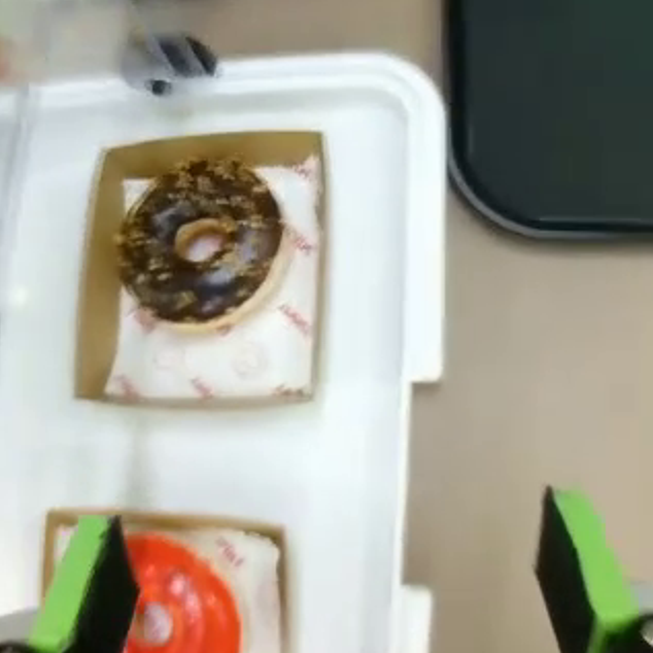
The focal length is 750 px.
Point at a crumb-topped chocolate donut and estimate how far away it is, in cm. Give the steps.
Pixel: (200, 237)
Endpoints: (147, 308), (257, 174)
Span in pixels = √((257 - 147)² + (308 - 174)²) = 173 px
True span ≈ 9.1 cm
Distance = focal length × true span / span in pixels = 750 × 9.1 / 173 = 39.5 cm
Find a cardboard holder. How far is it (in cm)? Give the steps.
Pixel: (268, 149)
Endpoints: (83, 270), (326, 270)
Span in pixels = 326 - 83 = 243 px
True span ≈ 13.2 cm
Distance = focal length × true span / span in pixels = 750 × 13.2 / 243 = 40.7 cm
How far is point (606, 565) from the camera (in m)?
0.112
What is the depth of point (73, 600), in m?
0.114
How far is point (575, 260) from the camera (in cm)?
37.2
